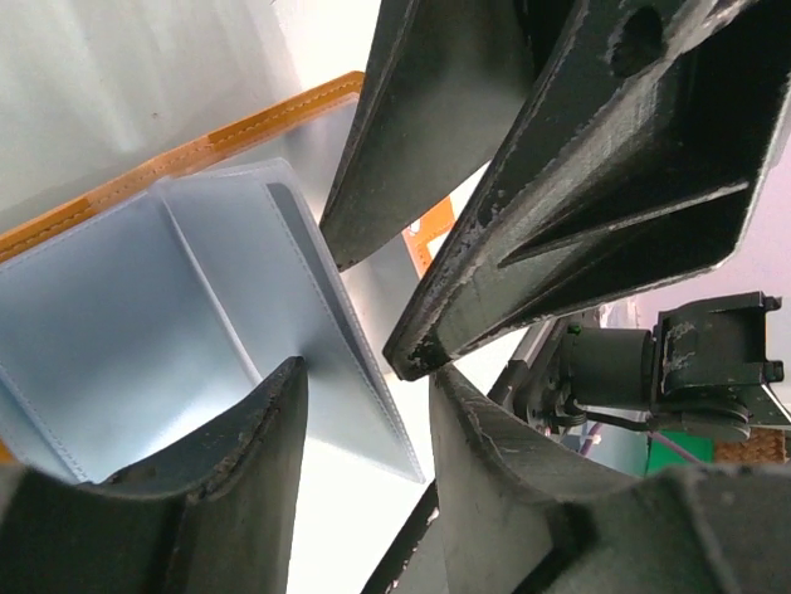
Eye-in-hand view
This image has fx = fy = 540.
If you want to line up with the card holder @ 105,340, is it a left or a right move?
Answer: left
